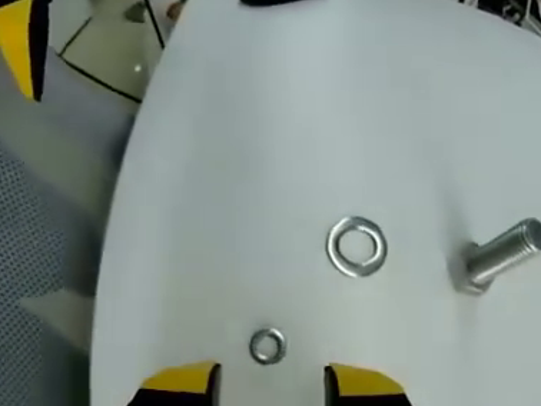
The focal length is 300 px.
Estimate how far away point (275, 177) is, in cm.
18.3
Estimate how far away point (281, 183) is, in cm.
18.1
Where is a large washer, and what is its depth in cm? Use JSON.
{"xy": [359, 246], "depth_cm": 16.3}
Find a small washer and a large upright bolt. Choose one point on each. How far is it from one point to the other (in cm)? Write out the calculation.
Small washer: at (266, 346), depth ≈ 14.7 cm
Large upright bolt: at (501, 253), depth ≈ 11.2 cm
Offset across the image ≈ 12.2 cm
Depth offset = 14.7 - 11.2 = 3.5 cm
Distance = sqrt(offset across the image^2 + depth offset^2) = sqrt(12.2^2 + 3.5^2) = 12.7 cm
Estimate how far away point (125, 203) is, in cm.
18.4
